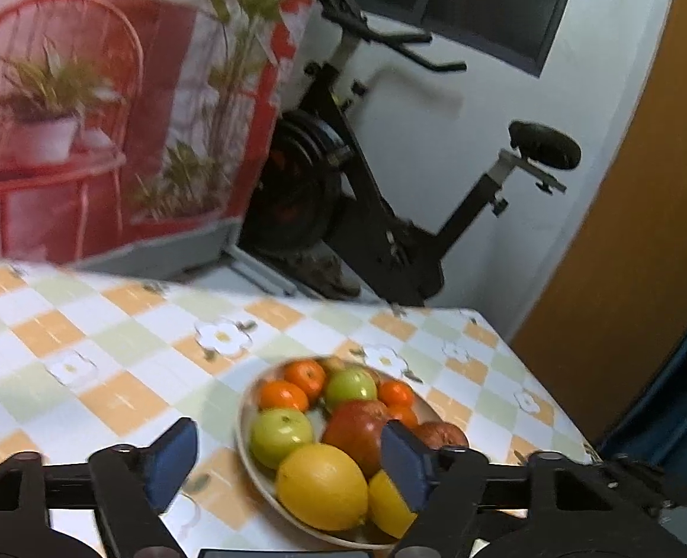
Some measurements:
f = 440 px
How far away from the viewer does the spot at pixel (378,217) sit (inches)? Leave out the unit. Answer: 42.9
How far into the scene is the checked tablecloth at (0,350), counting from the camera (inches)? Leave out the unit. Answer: 11.4
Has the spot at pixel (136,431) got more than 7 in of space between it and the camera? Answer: yes
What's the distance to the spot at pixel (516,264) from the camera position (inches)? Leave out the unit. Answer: 55.4
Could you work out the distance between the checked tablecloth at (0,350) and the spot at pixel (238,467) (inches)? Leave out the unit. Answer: 9.0
